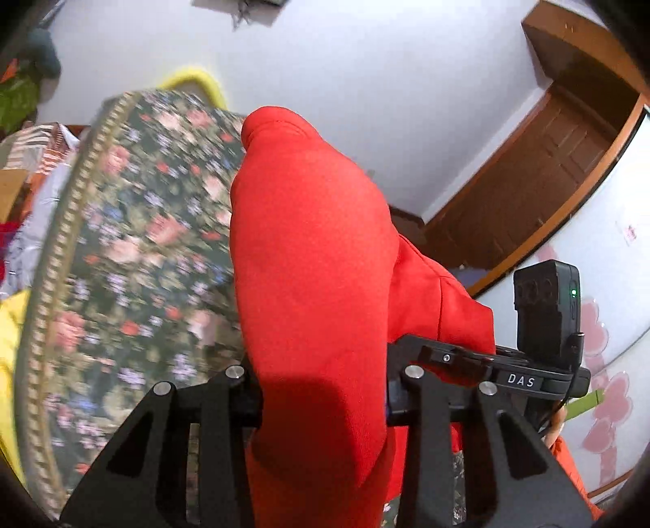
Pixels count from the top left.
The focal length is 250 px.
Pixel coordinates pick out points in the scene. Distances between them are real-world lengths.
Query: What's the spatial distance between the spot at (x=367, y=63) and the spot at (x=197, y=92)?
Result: 0.88 meters.
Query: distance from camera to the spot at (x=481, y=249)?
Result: 1.70 meters.
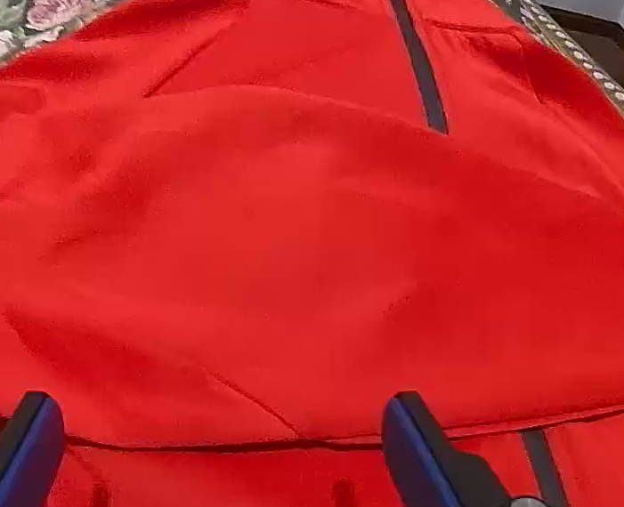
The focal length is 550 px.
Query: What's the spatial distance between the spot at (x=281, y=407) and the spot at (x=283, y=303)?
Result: 0.04 meters.
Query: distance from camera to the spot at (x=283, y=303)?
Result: 0.21 meters.
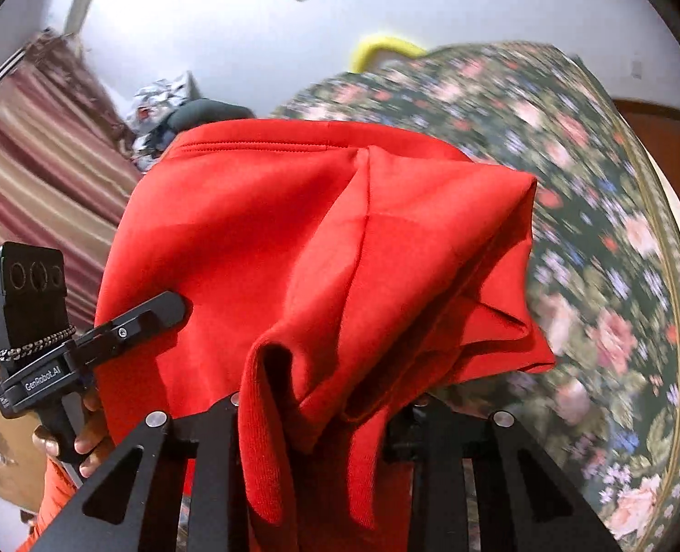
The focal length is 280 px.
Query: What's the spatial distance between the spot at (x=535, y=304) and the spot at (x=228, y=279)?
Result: 0.21 meters.
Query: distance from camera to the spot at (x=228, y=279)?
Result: 0.13 meters.
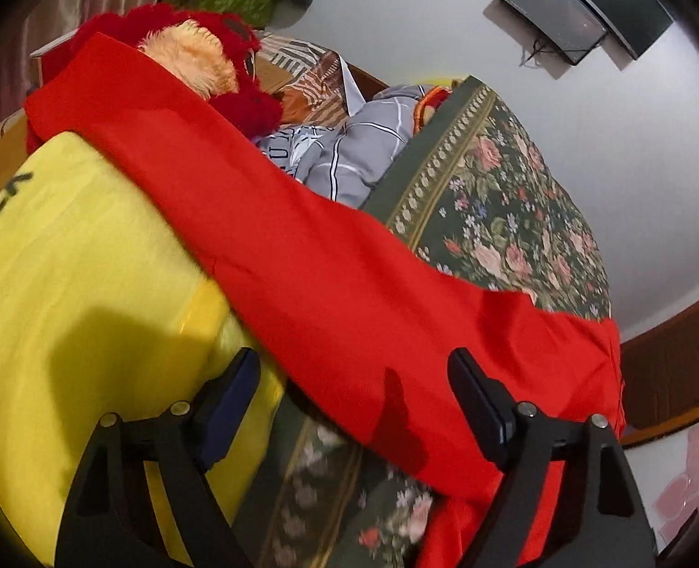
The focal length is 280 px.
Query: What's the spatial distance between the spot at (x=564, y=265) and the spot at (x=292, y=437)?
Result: 0.52 meters.
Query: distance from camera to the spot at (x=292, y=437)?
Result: 0.12 meters.
